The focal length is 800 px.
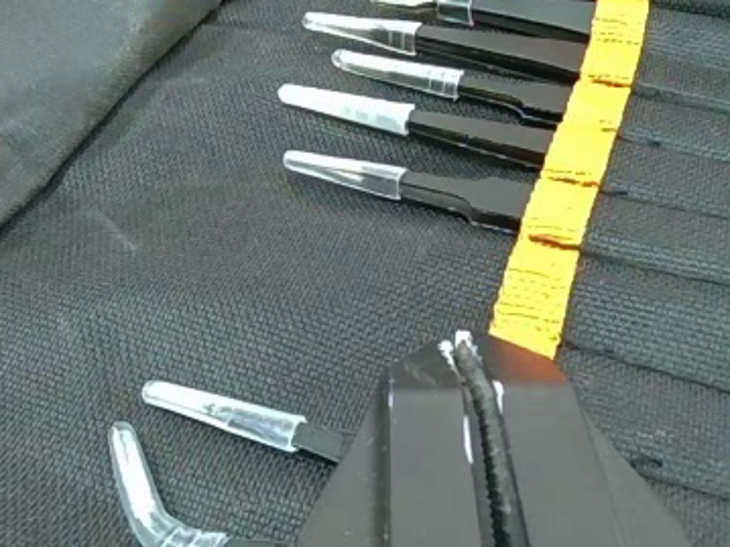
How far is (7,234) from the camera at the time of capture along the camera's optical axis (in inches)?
5.44

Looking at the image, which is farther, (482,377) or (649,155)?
(649,155)

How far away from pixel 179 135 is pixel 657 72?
92 mm

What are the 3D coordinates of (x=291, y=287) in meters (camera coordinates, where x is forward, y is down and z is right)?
(0.125, 0.002, -0.011)

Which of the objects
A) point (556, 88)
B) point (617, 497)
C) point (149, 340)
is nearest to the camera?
point (617, 497)

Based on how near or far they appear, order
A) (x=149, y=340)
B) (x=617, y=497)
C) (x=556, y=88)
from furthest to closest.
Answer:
(x=556, y=88)
(x=149, y=340)
(x=617, y=497)

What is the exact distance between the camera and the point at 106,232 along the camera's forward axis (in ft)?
0.452

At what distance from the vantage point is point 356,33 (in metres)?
0.171

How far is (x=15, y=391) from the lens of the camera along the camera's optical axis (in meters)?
0.115

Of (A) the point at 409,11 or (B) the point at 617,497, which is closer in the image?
(B) the point at 617,497

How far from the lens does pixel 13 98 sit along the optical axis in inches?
5.78

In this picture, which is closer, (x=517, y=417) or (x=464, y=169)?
(x=517, y=417)

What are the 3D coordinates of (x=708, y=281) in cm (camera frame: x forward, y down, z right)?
(11.7, 0.1, 5.1)

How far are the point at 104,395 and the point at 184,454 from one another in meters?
0.016

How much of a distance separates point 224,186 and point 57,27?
0.162ft

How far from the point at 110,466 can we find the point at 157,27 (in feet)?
0.328

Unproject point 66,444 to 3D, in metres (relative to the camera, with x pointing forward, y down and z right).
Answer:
(0.109, 0.024, -0.041)

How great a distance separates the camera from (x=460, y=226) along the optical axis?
134 mm

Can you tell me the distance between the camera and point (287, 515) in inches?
3.96

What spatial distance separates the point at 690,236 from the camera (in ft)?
0.406

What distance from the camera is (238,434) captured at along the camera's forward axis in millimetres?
108

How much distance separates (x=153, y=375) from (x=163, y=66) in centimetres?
7.9
